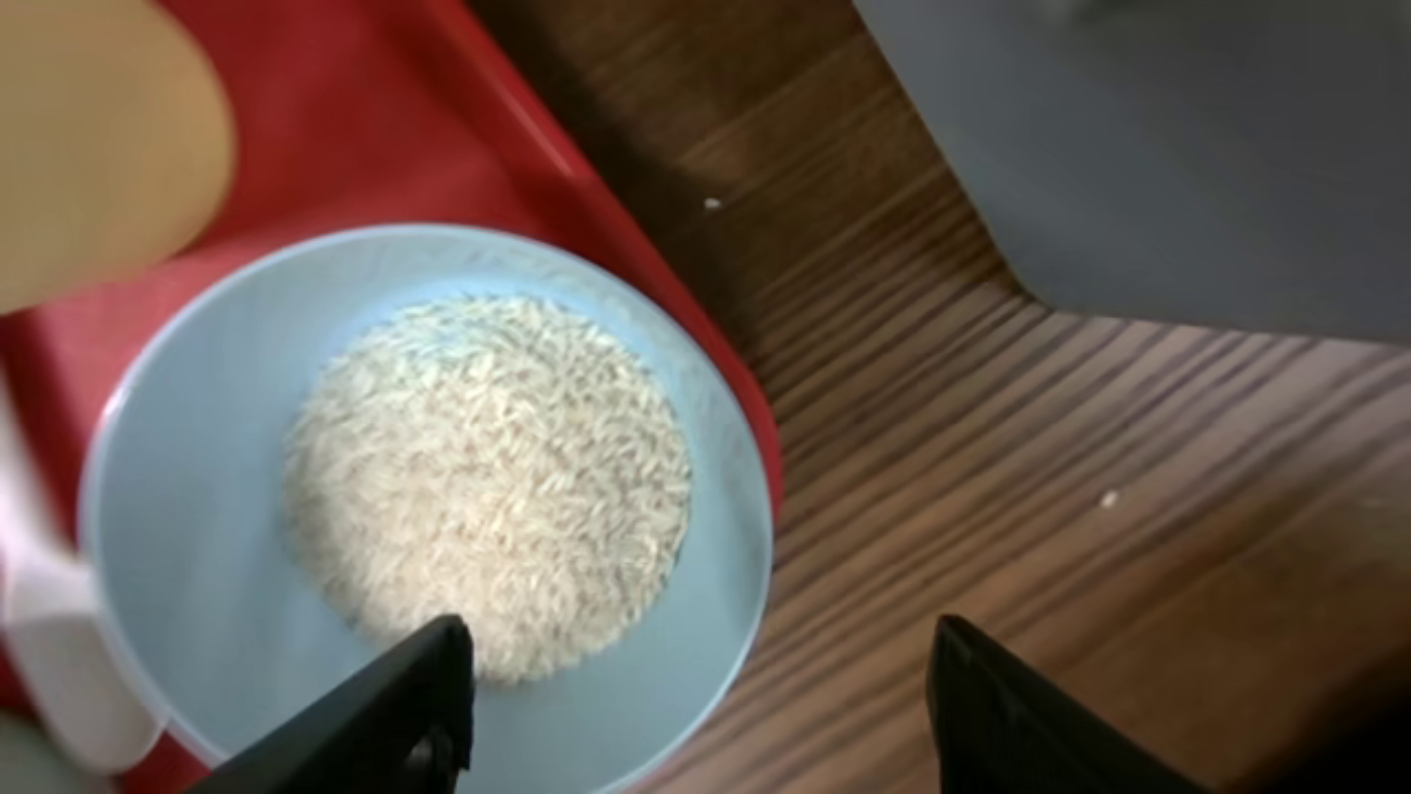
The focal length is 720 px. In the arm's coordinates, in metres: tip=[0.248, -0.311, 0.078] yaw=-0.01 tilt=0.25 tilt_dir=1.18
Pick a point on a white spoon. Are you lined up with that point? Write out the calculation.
White spoon: pixel (104, 728)
Where the gripper would land: (673, 475)
Offset right in the picture ~ -0.135 m
Offset up in the picture ~ -0.061 m
Picture right, in the arm's axes = (cos(yaw), sin(yaw)) = (cos(-0.01), sin(-0.01)) = (1.000, -0.010)
Picture up, in the arm's axes = (-sin(yaw), cos(yaw)) = (0.010, 1.000)
Move = offset right * picture right + offset up * picture up = -0.135 * (1.000, -0.010) + (-0.061) * (0.010, 1.000) = (-0.136, -0.060) m
New position = tip + move = (0.248, -0.311) + (-0.136, -0.060) = (0.112, -0.371) m
Length of the move = sqrt((-0.136)**2 + (-0.060)**2) = 0.149 m
Lined up (within 0.02 m)? 0.149 >= 0.02, so no
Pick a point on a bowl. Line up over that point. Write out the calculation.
Bowl: pixel (232, 642)
Where the gripper would land: (673, 475)
Offset right in the picture ~ -0.091 m
Offset up in the picture ~ -0.027 m
Picture right, in the arm's axes = (cos(yaw), sin(yaw)) = (cos(-0.01), sin(-0.01)) = (1.000, -0.010)
Picture up, in the arm's axes = (-sin(yaw), cos(yaw)) = (0.010, 1.000)
Move = offset right * picture right + offset up * picture up = -0.091 * (1.000, -0.010) + (-0.027) * (0.010, 1.000) = (-0.091, -0.026) m
New position = tip + move = (0.248, -0.311) + (-0.091, -0.026) = (0.157, -0.337) m
Length of the move = sqrt((-0.091)**2 + (-0.026)**2) = 0.095 m
Lined up already (within 0.02 m)? 0.095 >= 0.02, so no
